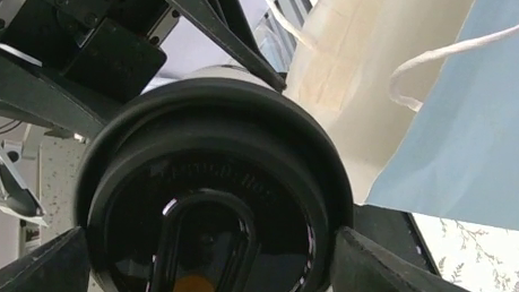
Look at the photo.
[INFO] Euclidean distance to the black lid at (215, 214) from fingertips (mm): 12
